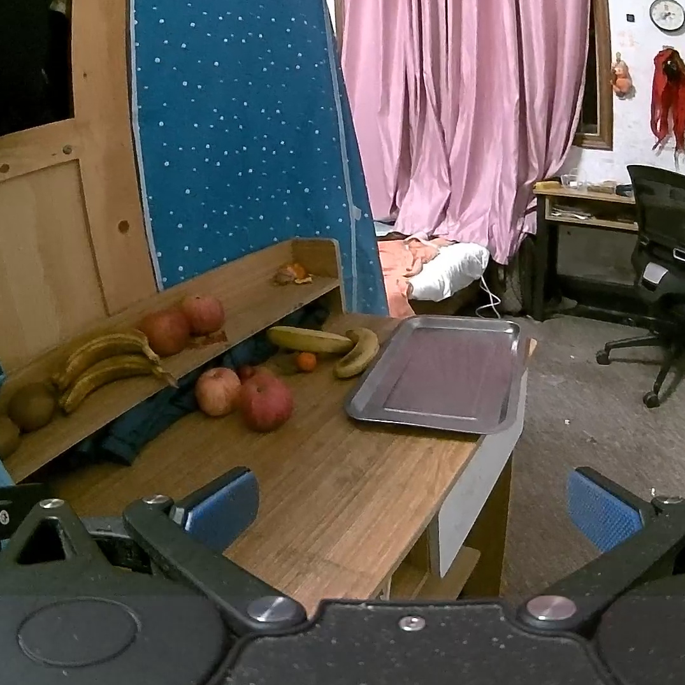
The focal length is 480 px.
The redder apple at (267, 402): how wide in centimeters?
About 6.5cm

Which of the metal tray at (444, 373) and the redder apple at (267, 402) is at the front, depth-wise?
The redder apple

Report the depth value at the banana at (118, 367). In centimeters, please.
About 52.9cm

